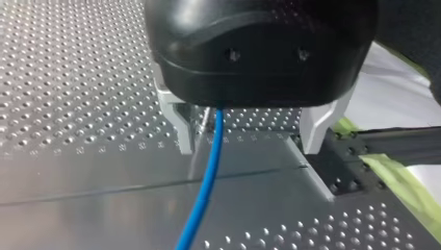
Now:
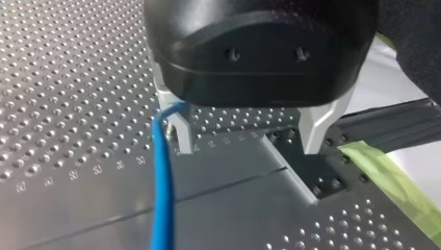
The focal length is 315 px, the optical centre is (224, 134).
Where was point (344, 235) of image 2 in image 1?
[356, 230]
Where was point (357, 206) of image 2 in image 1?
[371, 208]
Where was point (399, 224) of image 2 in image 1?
[413, 230]
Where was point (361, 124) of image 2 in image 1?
[385, 140]
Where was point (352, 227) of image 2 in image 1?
[364, 225]
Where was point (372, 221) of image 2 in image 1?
[386, 223]
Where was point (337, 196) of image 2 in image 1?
[353, 196]
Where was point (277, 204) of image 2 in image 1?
[294, 195]
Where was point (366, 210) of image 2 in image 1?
[380, 213]
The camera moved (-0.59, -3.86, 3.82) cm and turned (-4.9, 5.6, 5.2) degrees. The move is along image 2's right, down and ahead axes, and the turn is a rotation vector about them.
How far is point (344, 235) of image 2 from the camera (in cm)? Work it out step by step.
In image 1: (356, 230)
Lens distortion: small
With the camera's turn undone = (356, 230) rotated by (4.9, -5.6, -5.2) degrees = (325, 188)
Disparity in y = 188 - 235 = -47 px
Pixels from centre = 188 - 134 = 54 px
Depth = (focal length × move down - pixels from centre × move ahead) / disparity = (315 × (-3.86) - 54 × 3.82) / (-47) = (-1215.9 - 206.28) / (-47) = -1422.18 / (-47) = 30.3 cm
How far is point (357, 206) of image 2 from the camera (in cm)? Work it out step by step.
In image 1: (371, 208)
Lens distortion: small
With the camera's turn undone = (371, 208) rotated by (4.9, -5.6, -5.2) degrees = (338, 166)
Disparity in y = 166 - 206 = -40 px
Pixels from centre = 166 - 134 = 32 px
Depth = (focal length × move down - pixels from centre × move ahead) / disparity = (315 × (-3.86) - 32 × 3.82) / (-40) = (-1215.9 - 122.24) / (-40) = -1338.14 / (-40) = 33.5 cm
